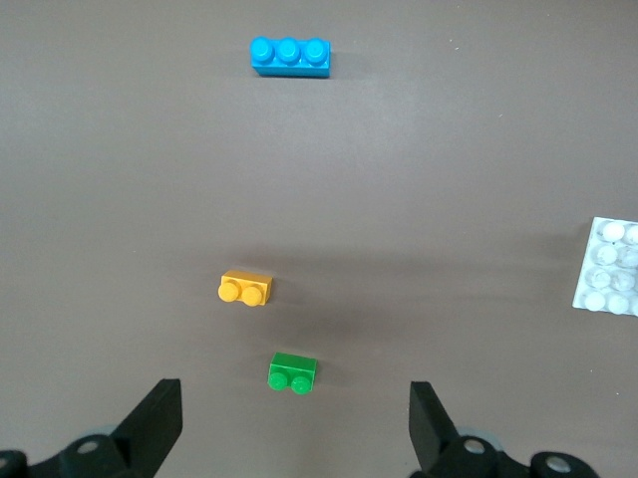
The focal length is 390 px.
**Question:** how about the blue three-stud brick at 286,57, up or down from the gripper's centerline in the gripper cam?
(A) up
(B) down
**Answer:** (A)

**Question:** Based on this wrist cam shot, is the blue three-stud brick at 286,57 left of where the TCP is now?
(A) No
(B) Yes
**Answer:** (B)

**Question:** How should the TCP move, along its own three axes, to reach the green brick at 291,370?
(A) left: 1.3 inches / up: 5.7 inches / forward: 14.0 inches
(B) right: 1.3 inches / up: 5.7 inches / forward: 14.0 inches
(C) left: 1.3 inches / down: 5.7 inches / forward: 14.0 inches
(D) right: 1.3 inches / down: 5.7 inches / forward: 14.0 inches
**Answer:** (C)

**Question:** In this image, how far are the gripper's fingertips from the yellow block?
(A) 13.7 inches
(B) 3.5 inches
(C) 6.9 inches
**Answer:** (A)

